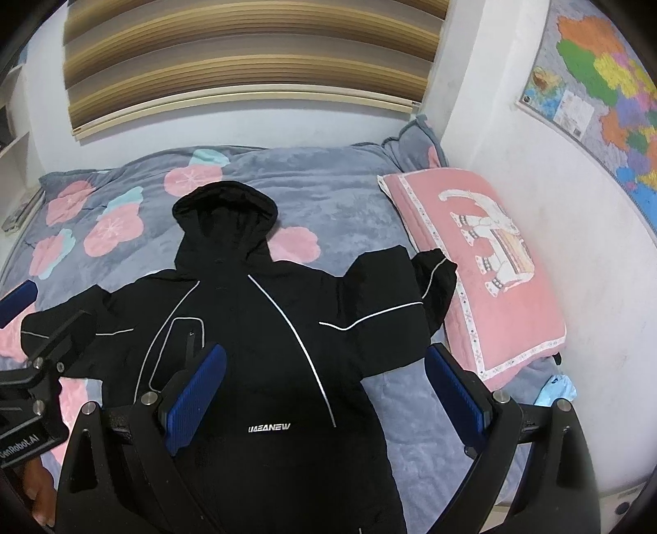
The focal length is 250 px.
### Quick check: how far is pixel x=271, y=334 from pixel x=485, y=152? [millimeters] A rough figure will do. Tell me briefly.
~919 mm

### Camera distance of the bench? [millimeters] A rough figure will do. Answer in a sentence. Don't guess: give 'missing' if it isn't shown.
missing

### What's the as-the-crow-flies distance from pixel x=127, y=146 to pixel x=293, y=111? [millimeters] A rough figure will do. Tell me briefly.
Close to 671 mm.

